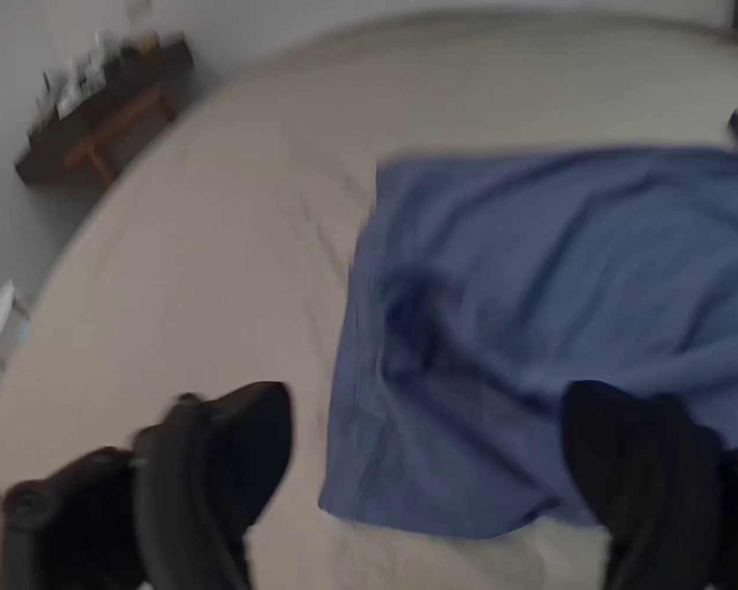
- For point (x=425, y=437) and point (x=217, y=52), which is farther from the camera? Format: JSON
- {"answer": "point (x=217, y=52)"}
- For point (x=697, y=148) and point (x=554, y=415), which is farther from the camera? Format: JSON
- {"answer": "point (x=697, y=148)"}
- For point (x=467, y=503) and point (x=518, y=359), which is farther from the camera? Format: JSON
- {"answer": "point (x=518, y=359)"}
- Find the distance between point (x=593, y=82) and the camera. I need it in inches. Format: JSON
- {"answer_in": 14}
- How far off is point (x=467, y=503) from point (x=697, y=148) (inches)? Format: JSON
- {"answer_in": 16}
